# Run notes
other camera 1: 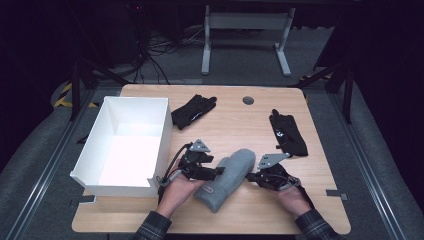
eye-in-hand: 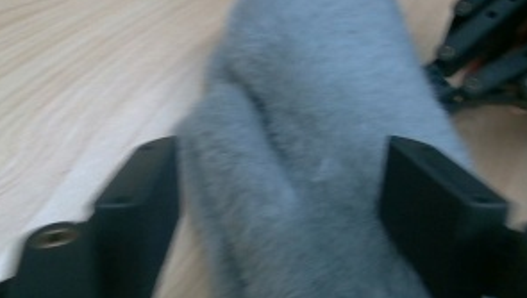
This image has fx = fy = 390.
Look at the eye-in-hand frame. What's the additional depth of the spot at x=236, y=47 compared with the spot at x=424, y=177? 3.3 inches
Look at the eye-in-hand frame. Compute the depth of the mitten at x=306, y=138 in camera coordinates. 5.3 inches
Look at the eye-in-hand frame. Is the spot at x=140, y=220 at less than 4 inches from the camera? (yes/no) yes
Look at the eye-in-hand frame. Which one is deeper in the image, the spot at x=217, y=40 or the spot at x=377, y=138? the spot at x=217, y=40
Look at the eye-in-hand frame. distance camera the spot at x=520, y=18 7.0 inches
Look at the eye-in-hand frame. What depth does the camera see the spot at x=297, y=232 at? 4.7 inches
